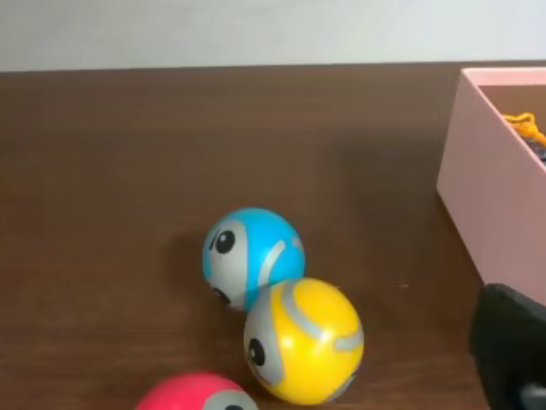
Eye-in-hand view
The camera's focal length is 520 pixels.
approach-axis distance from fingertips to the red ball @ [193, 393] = 6.6 cm
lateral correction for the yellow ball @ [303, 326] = right
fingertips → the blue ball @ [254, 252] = 18.4 cm
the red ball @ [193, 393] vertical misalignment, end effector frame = down by 11.0 cm
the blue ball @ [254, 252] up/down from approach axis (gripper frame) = down by 10.7 cm
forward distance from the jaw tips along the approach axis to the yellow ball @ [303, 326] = 9.9 cm
